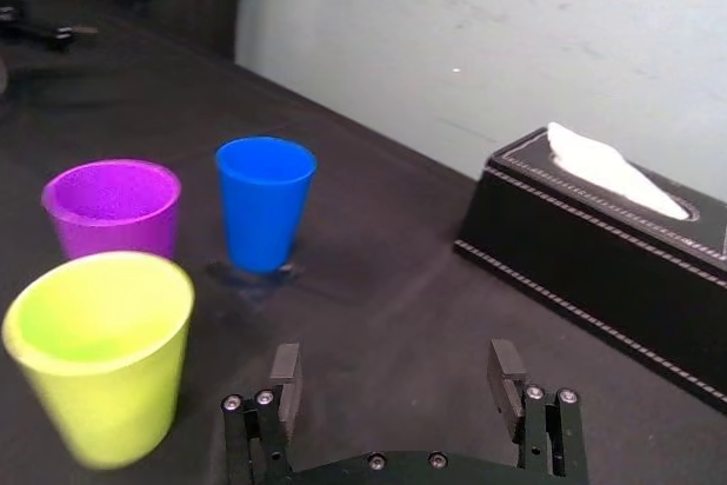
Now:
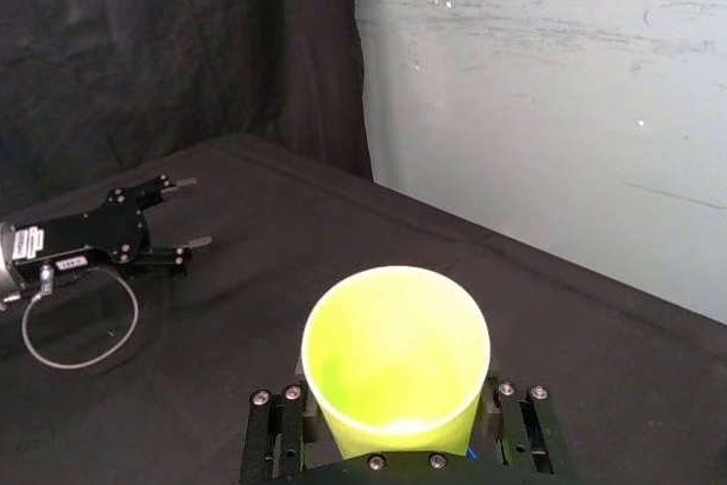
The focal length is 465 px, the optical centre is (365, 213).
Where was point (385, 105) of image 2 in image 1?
[257, 22]
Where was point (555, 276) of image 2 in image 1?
[375, 142]
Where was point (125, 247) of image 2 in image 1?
[5, 9]
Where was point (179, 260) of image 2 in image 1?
[61, 36]
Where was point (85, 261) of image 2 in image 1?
out of view
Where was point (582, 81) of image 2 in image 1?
[423, 30]
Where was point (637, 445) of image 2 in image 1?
[405, 221]
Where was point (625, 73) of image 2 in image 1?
[452, 29]
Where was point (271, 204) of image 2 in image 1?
[138, 57]
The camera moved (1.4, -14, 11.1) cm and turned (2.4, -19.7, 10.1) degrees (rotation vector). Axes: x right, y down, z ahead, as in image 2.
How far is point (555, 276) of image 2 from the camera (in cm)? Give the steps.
Same point in image 1: (375, 142)
Lens distortion: small
Without the rotation = (375, 142) rotated by (-2.4, 19.7, -10.1) degrees = (529, 143)
Parallax in y = 143 - 276 = -133 px
Pixels from centre = 143 - 213 = -70 px
Depth = (focal length · move down - pixels from centre · move ahead) / parallax = (465 · (-14) - (-70) · 11.1) / (-133) = (-6510 - (-777)) / (-133) = -5733 / (-133) = 43.1 cm
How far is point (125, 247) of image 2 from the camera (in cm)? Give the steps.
Same point in image 1: (5, 9)
Lens distortion: small
Without the rotation = (5, 9) rotated by (-2.4, 19.7, -10.1) degrees = (194, 106)
Parallax in y = 106 - 247 = -141 px
Pixels from centre = 106 - 213 = -107 px
Depth = (focal length · move down - pixels from centre · move ahead) / parallax = (465 · (-14) - (-107) · 11.1) / (-141) = (-6510 - (-1187.7)) / (-141) = -5322.3 / (-141) = 37.7 cm
